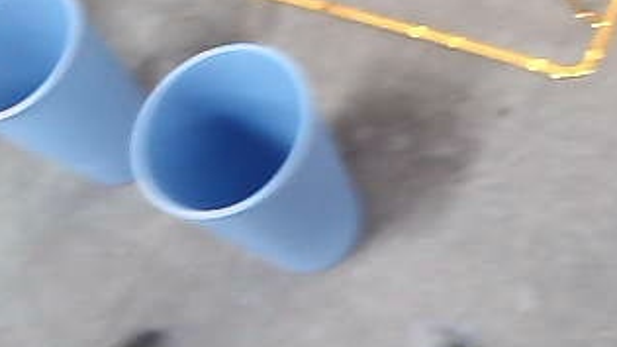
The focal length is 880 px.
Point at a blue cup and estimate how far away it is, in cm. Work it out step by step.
Position in the image: (236, 151)
Opposite edges: (188, 61), (284, 267)
Size in pixels = √((284 − 188)² + (267 − 61)²) = 227 px
True size ≈ 11.0 cm
Depth = focal length × true size ÷ size in pixels = 880 × 11.0 ÷ 227 = 42.6 cm
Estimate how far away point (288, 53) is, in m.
0.52
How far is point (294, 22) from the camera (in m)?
0.52
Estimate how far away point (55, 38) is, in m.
0.48
